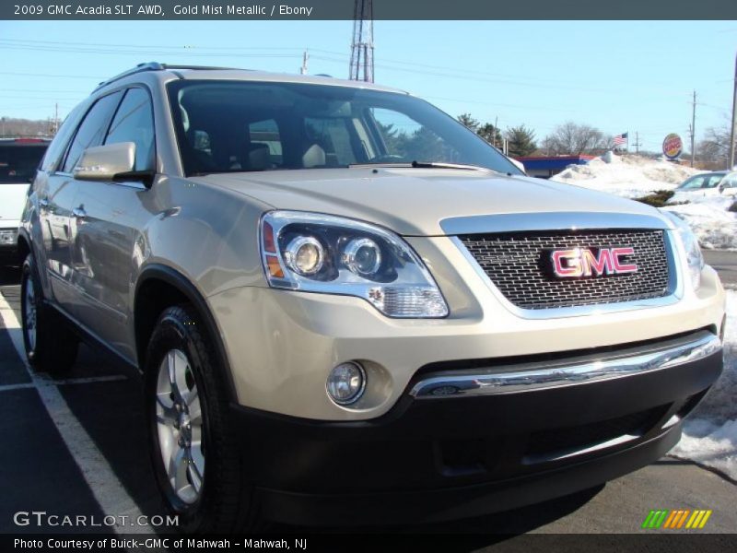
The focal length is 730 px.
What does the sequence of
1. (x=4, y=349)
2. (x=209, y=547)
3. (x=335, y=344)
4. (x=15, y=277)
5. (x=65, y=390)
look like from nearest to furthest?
(x=335, y=344) → (x=209, y=547) → (x=65, y=390) → (x=4, y=349) → (x=15, y=277)

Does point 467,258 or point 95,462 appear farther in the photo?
point 95,462

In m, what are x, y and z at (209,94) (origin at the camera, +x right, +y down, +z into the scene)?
(-0.77, -0.88, 3.55)

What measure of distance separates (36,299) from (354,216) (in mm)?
3567

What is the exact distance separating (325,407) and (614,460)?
1.10 meters

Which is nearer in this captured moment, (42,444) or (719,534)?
(719,534)

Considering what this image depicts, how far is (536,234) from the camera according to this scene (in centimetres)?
243

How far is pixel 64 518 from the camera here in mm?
3088

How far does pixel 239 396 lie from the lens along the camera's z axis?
7.56ft

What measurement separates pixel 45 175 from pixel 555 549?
13.7 ft

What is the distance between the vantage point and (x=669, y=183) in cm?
4738

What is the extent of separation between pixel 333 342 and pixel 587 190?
155cm

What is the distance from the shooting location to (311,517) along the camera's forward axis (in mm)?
2246

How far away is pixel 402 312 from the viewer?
221 centimetres

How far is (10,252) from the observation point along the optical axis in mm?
10594

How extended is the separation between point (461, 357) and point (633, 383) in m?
0.65

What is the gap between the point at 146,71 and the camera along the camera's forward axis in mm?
3830

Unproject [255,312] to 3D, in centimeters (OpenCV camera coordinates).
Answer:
(-35, 11, 226)

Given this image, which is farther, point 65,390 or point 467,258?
point 65,390

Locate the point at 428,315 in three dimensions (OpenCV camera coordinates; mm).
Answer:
(182, 118, 2215)

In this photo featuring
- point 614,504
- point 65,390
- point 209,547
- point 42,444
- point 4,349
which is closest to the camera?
point 209,547

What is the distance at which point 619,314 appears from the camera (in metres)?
2.45

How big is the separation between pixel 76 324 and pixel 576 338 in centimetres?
310
